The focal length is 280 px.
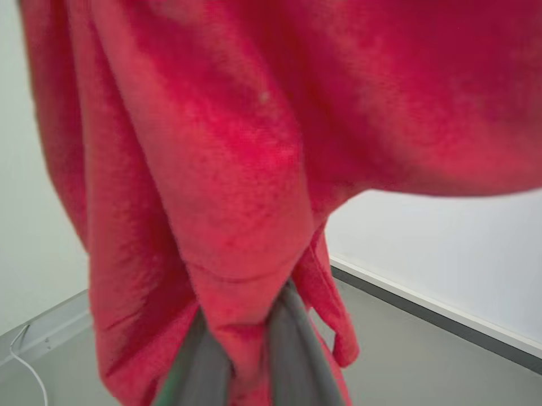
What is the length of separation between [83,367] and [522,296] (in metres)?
0.883

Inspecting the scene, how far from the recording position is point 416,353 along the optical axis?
57.6cm

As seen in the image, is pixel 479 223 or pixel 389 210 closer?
pixel 479 223

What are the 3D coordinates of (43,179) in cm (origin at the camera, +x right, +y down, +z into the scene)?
(-44.5, -4.8, 51.2)

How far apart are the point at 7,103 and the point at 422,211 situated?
812mm

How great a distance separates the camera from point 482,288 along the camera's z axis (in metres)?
0.570

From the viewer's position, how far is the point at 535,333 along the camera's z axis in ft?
1.718

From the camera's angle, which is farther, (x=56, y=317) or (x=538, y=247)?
(x=56, y=317)

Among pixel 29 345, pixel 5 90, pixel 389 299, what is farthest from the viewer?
pixel 389 299

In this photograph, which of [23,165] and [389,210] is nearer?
[23,165]

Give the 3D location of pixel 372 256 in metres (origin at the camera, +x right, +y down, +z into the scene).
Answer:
(0.267, 0.143, 0.730)

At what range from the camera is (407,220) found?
2.058 feet

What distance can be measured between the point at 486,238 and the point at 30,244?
89.9cm

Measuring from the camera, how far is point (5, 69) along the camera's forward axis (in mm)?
441

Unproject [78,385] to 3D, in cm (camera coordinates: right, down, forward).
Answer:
(-37.2, 35.3, 47.5)

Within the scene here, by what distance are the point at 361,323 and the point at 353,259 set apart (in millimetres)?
180

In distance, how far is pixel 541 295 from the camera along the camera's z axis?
49.9 cm

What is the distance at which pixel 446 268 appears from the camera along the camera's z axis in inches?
23.91

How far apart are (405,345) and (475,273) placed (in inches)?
8.34

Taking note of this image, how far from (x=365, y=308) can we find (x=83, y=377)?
650mm

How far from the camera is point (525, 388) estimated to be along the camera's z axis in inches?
19.12

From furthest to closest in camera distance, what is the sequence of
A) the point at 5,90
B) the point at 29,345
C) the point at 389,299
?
the point at 389,299 > the point at 29,345 > the point at 5,90

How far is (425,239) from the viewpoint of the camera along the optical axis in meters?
0.616
